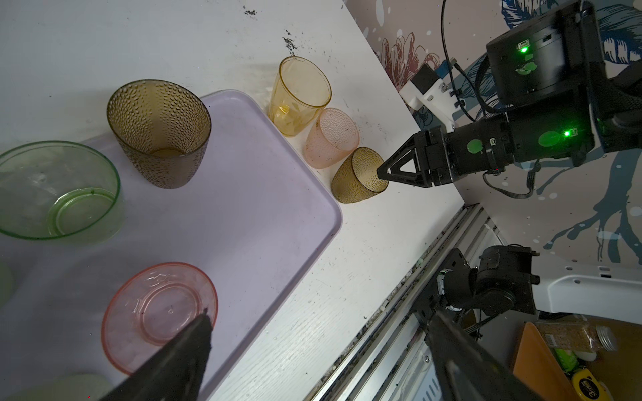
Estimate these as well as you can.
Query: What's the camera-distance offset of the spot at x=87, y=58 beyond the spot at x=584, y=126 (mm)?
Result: 82 millimetres
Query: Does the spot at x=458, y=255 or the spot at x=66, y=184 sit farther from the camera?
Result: the spot at x=458, y=255
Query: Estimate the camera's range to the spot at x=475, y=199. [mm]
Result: 640 millimetres
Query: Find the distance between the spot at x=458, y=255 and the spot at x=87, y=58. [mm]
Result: 682 millimetres
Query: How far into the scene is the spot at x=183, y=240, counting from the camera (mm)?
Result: 261 millimetres
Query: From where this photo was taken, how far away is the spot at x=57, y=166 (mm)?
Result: 192 millimetres
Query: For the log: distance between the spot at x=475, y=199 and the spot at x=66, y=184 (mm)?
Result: 804 millimetres
